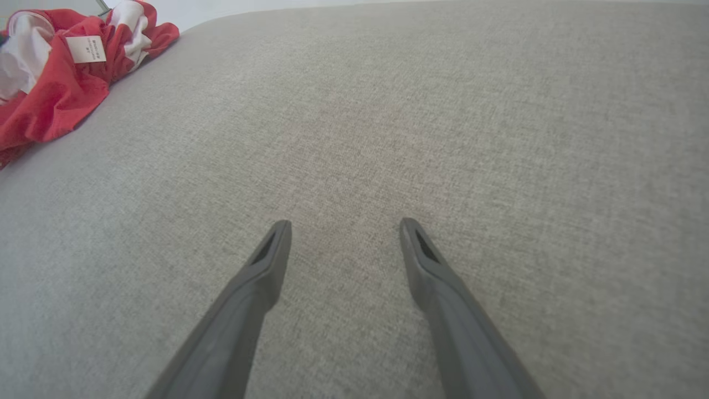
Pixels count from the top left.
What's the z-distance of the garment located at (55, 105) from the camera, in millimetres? Its depth is about 254 millimetres.
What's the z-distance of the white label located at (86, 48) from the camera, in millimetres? Its depth is about 278 millimetres.
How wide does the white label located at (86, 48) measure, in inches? About 1.3 inches across.
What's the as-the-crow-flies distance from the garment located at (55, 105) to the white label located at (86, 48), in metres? It comes to 0.077 metres.
